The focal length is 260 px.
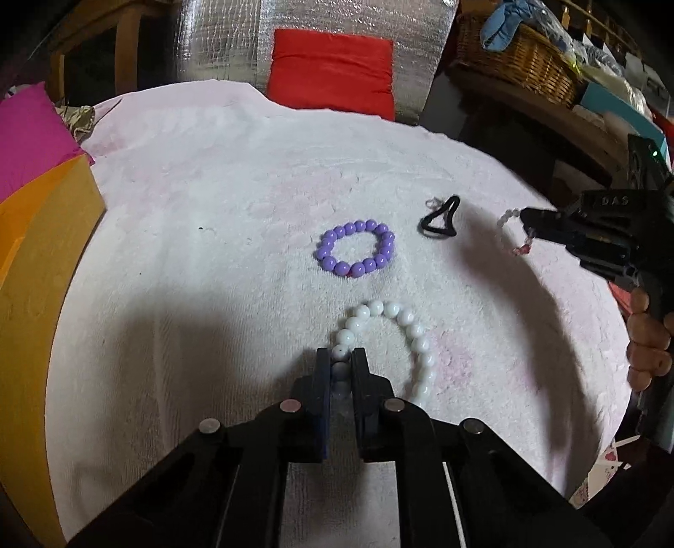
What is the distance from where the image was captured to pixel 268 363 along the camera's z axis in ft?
0.40

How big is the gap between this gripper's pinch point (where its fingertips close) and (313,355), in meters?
0.01

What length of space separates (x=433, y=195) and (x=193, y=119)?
436 millimetres

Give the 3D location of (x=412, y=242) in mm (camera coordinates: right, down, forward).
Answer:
(60, -37, 197)

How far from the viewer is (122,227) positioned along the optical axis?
15.9 centimetres

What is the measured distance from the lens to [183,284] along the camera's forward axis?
0.461 ft

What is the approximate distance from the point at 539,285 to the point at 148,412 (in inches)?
12.89

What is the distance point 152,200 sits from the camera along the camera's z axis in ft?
0.61

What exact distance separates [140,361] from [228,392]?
5.4cm

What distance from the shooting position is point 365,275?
0.17 meters

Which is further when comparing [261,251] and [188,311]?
[261,251]

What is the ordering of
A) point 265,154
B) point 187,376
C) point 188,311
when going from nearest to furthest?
point 187,376
point 188,311
point 265,154

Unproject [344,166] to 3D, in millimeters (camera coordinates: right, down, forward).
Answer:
(9, -136, 264)

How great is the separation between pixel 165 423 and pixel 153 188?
0.22 meters

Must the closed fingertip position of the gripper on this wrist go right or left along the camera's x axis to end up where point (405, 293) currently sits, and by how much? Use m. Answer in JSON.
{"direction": "right", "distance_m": 0.045}

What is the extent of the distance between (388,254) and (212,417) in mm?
148

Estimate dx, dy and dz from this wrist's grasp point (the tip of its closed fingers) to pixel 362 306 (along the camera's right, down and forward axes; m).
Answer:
(0.015, -0.025, 0.018)

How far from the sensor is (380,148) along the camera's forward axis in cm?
33.5

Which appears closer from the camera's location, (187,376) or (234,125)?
(187,376)

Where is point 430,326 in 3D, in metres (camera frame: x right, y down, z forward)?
(0.057, 0.022, 0.149)

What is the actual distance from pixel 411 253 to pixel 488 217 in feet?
0.52

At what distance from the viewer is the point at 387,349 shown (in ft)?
0.45

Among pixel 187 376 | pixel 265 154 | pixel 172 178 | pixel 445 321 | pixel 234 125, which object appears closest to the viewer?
pixel 187 376

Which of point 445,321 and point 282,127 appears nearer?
point 445,321

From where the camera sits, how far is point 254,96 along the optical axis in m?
0.42

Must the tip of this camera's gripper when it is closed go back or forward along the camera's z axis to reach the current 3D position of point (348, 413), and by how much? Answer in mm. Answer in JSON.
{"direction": "back", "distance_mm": 19}

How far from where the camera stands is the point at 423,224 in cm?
21.0
